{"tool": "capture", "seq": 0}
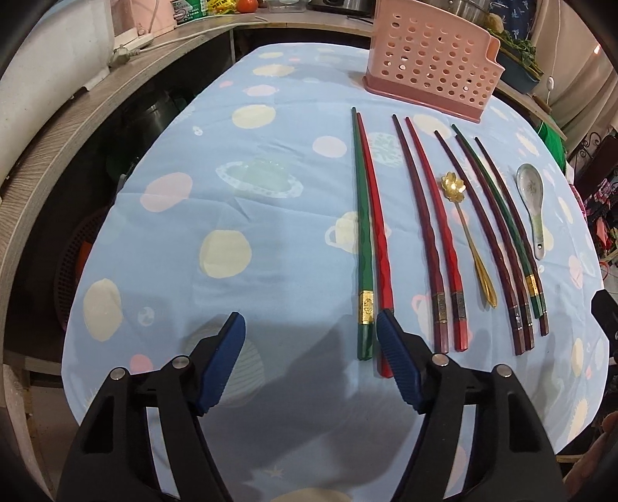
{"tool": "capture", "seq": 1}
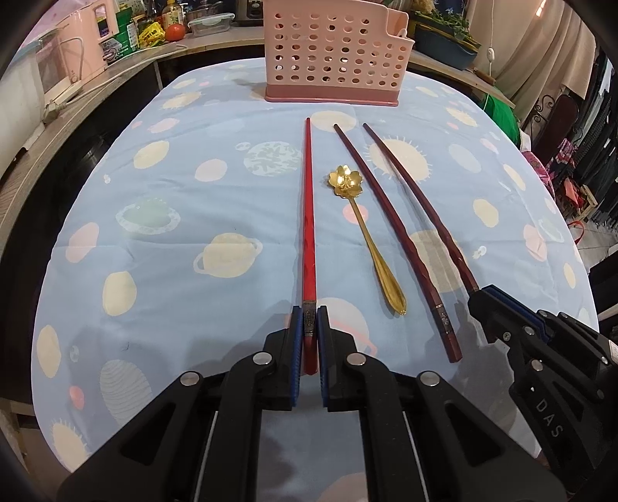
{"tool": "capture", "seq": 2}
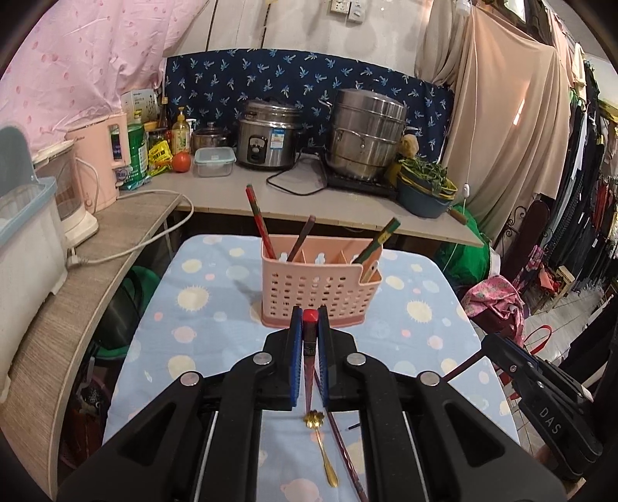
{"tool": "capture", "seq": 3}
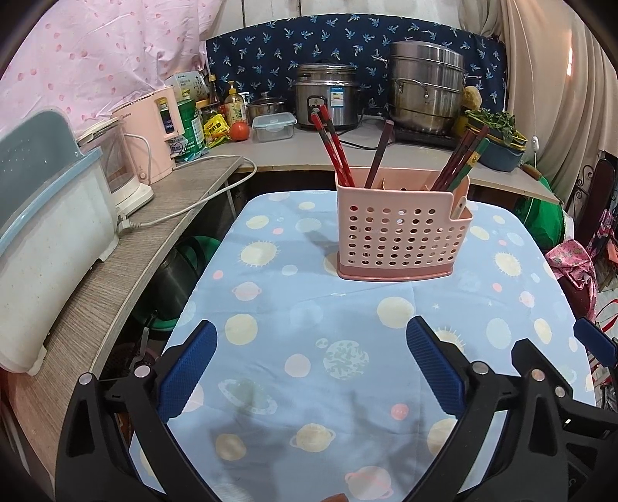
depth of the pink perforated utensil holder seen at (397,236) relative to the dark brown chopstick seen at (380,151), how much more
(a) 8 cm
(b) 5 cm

a

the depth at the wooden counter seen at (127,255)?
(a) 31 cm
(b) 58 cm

a

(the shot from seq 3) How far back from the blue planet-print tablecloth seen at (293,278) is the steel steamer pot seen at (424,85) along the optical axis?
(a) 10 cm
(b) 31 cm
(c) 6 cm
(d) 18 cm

d

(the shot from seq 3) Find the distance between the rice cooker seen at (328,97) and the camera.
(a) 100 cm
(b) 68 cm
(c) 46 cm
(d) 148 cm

b

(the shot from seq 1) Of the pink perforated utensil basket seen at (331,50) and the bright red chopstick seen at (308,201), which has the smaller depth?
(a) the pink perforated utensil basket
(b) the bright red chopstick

b

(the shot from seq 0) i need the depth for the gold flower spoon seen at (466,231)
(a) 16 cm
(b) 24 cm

a

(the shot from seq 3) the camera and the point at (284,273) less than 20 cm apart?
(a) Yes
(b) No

b

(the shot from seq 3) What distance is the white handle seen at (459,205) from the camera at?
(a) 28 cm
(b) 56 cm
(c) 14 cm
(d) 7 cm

a

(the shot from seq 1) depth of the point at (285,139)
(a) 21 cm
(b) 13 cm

a

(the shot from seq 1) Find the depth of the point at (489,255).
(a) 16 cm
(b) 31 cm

a

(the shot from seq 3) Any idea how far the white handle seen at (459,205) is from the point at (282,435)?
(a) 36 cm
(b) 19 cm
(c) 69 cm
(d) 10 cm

a

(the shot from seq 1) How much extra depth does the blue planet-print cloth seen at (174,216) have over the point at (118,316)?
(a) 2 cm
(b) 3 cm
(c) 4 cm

c

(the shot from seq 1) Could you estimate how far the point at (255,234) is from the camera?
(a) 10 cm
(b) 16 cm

b

